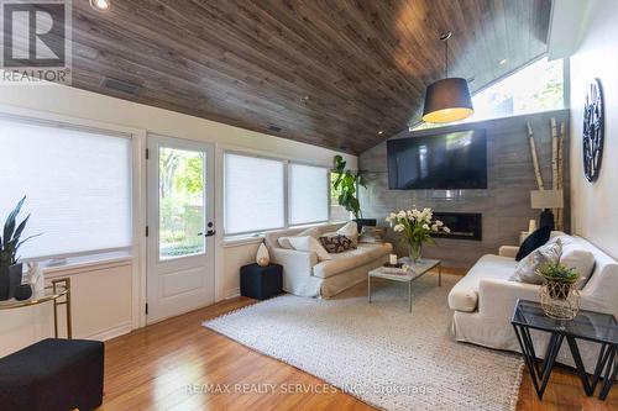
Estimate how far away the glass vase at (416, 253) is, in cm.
405.1
